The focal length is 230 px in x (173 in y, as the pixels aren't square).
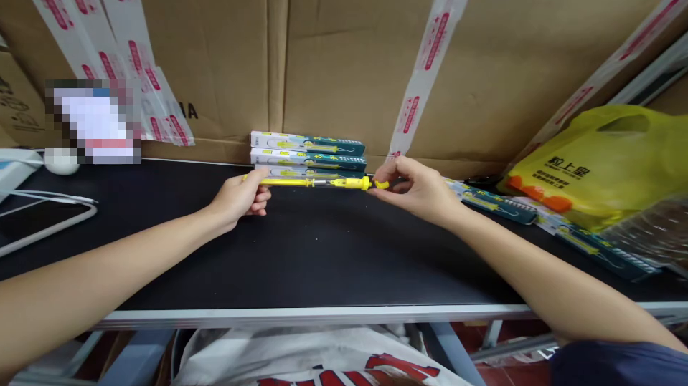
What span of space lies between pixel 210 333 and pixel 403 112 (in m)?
0.648

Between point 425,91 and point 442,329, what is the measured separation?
22.16 inches

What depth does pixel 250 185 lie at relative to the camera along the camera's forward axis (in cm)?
27.9

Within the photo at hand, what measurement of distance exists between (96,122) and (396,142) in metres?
0.529

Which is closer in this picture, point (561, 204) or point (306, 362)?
point (306, 362)

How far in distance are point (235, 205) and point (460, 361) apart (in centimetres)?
46.6

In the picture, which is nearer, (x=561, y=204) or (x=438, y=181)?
(x=438, y=181)

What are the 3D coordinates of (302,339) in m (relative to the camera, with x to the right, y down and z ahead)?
(-0.054, 0.257, 0.276)

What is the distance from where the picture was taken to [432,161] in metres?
0.568

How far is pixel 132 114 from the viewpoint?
39.7 cm

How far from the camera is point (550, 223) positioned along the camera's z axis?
466mm

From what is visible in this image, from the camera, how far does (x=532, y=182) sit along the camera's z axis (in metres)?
0.516

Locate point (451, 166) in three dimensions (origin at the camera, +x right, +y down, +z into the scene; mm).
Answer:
(239, -75, 586)

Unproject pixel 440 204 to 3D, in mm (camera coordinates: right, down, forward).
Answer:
(107, 20, 283)

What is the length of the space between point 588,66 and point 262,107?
592 millimetres

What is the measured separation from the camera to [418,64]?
0.434m

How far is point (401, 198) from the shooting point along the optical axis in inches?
11.89

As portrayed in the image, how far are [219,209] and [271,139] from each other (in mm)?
247

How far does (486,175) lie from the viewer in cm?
62.5

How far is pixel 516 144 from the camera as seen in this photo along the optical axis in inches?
23.61
